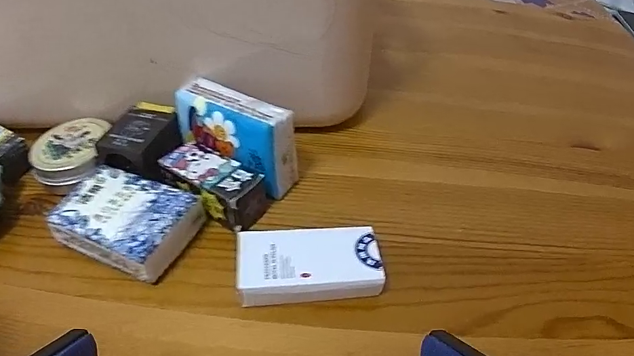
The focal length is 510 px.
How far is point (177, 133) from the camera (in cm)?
27.1
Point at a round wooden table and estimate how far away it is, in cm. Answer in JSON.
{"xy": [507, 163], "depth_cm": 27.4}
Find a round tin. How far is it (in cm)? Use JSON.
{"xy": [66, 152], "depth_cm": 27.0}
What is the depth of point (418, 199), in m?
0.256
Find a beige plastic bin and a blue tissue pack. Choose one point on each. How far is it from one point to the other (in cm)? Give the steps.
Beige plastic bin: at (161, 13), depth ≈ 24.4 cm
Blue tissue pack: at (236, 132), depth ≈ 24.2 cm
Gap across the image ≈ 7.7 cm
Depth gap = 24.4 - 24.2 = 0.2 cm
Straight-line distance = sqrt(gap across the image^2 + depth gap^2) = sqrt(7.7^2 + 0.2^2) = 7.7 cm
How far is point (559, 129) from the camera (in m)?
0.297
